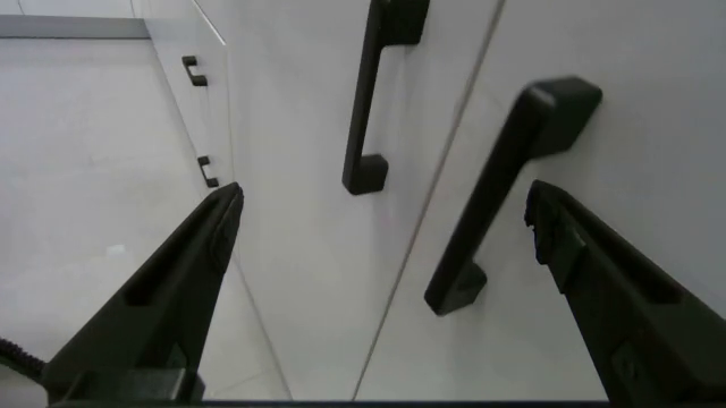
Input: Could you estimate how far point (557, 98) is from the camera? No need to be exact.
Output: The z-distance from the camera to point (557, 98) is 10 cm.
Input: Based on this photo, what's the distance between point (26, 104) and point (328, 363)? No need to be exact.
Output: The estimated distance from point (328, 363) to point (26, 104) is 144 cm.
Input: How much more distant from the viewpoint is point (224, 161) than point (328, 363)? No need to be exact.
Output: How much farther point (224, 161) is than point (328, 363) from the camera: 30 cm.
Input: Please determine whether point (26, 104) is closer to the camera than point (251, 312). (Y/N)
Output: N
Input: Point (558, 161) is how far from the camera? No need to be exact.
Output: The range from the camera to point (558, 161) is 12 cm.
Input: Q: distance between point (251, 312) and point (557, 98)? No need to be exact.
Output: A straight line from point (251, 312) to point (557, 98) would be 76 cm long.
Input: What is the depth value of point (207, 154)? No need to be exact.
Output: The depth of point (207, 154) is 82 cm.
